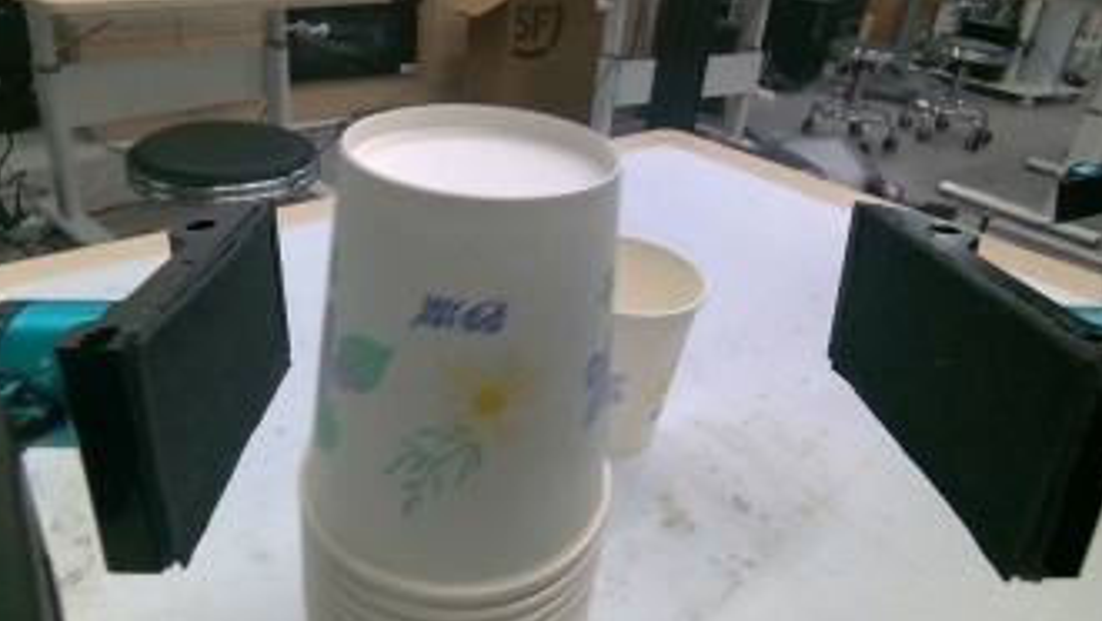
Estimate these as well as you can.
How far off is the cardboard box at (535, 25) from whoever took this picture?
1) 8.5 feet
2) 24.6 feet
3) 42.1 feet
4) 14.4 feet
1)
Determine whether the paper cup at (455, 459) is narrower than 0.12 feet.
1) Yes
2) No
2)
Compute the depth of the paper cup at (455, 459) in camera coordinates. Report lengths in feet.
0.4 feet
How far does the paper cup at (455, 459) sit from the cardboard box at (535, 25)?
1) 8.4 feet
2) 18.5 feet
1)
